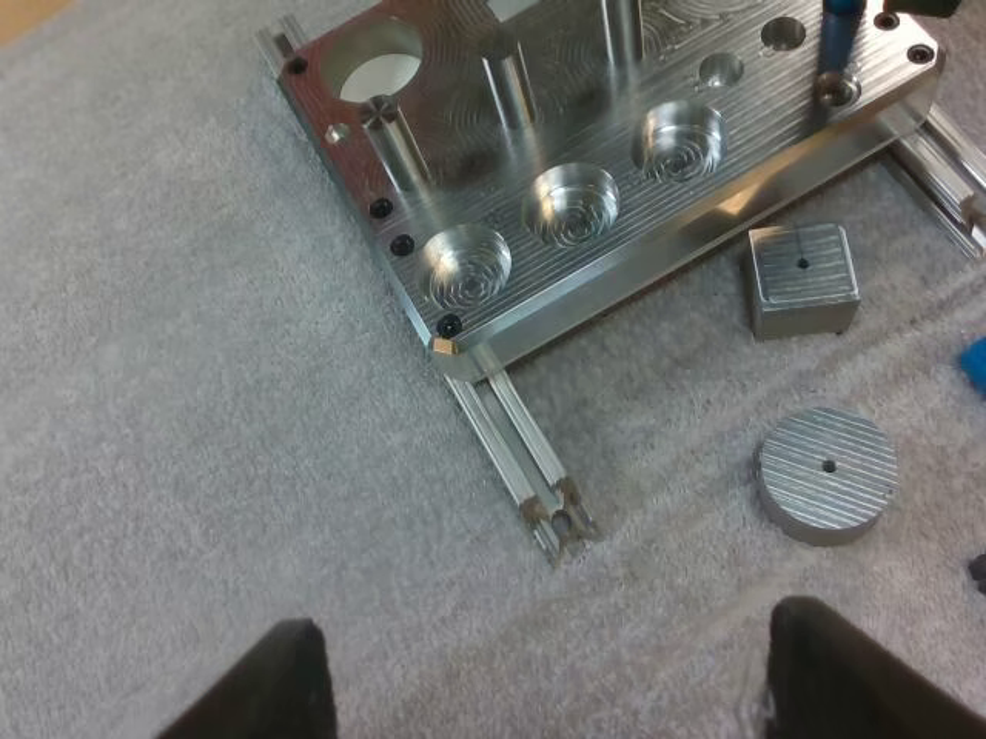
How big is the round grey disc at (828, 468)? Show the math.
Real span ≈ 5.3 cm
Opposite edges: (828, 410), (828, 545)
Span in pixels = 545 − 410 = 135 px
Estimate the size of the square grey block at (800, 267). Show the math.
Real span ≈ 4.5 cm
Opposite edges: (796, 228), (808, 333)
Span in pixels = √((808 − 796)² + (333 − 228)²) = 106 px
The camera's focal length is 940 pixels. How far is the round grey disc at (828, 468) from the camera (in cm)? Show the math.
Distance = focal length × real span / span in pixels = 940 × 5.3 / 135 = 36.9 cm
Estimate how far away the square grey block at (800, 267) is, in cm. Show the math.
Distance = focal length × real span / span in pixels = 940 × 4.5 / 106 = 39.9 cm
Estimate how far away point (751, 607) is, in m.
0.374
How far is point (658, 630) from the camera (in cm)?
37.8
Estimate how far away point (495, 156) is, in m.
0.410
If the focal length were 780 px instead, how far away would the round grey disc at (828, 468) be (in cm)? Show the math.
Distance = focal length × real span / span in pixels = 780 × 5.3 / 135 = 30.6 cm
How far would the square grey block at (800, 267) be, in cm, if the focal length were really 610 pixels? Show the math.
Distance = focal length × real span / span in pixels = 610 × 4.5 / 106 = 25.9 cm
